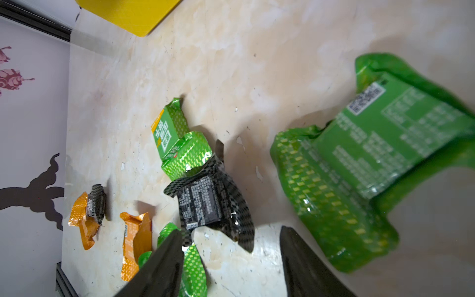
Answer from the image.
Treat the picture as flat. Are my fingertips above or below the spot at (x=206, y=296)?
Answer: Above
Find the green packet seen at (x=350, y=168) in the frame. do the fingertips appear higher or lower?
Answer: Lower
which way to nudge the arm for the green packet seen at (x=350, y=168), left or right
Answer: Right
